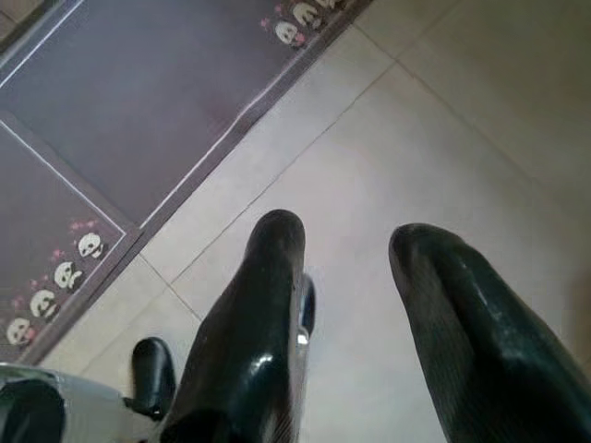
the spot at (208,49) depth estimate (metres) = 0.702
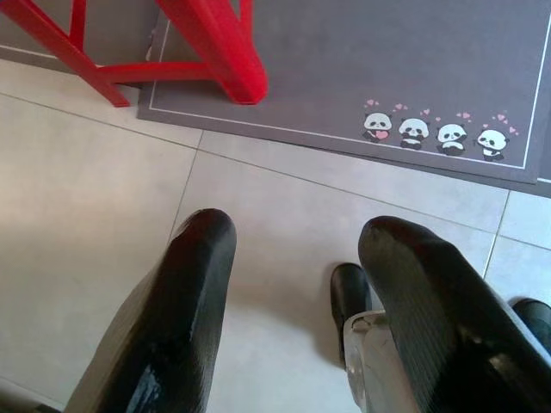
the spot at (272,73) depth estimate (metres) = 0.686
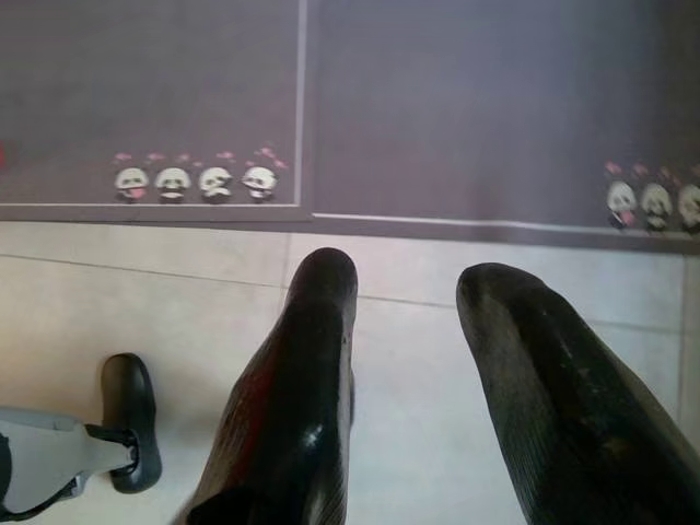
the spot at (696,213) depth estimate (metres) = 0.638
